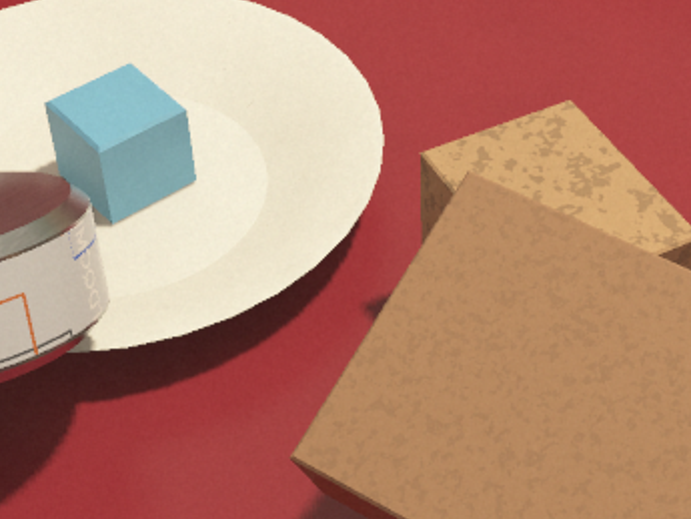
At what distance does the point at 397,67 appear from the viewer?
56.5 cm

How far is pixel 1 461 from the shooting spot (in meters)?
0.45

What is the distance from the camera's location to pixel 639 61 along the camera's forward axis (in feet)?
1.84

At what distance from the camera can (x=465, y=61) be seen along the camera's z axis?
22.28 inches

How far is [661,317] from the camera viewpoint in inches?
14.03

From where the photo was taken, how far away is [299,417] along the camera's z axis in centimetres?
45.3

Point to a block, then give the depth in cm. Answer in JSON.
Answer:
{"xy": [121, 141], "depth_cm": 48.9}

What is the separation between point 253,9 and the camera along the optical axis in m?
0.56

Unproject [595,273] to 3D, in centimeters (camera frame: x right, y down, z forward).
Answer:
(5.7, 0.3, 36.5)

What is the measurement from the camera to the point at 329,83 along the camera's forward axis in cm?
53.1

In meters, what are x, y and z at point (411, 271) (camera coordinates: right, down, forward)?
(0.015, 0.003, 0.377)

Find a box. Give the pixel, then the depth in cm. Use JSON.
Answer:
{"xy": [609, 435], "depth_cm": 34.9}
